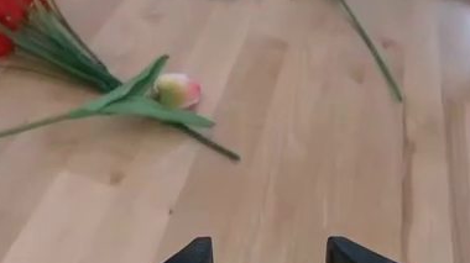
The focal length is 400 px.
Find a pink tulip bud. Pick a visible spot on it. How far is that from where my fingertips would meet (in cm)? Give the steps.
Where the fingertips would meet: pixel (269, 261), depth ≈ 11.0 cm
Pink tulip bud: pixel (177, 90), depth ≈ 34.5 cm
Forward = object depth − fingertip depth = 34.5 − 11.0 = 23.5 cm
Right of the fingertips ≈ -5.7 cm
Down from the fingertips ≈ -10.6 cm
Total distance = √(forward² + right² + down²) = √(23.5² + (-5.7)² + (-10.6)²) = 26.4 cm
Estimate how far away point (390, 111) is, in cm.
42.7
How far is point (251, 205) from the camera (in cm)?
33.0
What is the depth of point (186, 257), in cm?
9.1
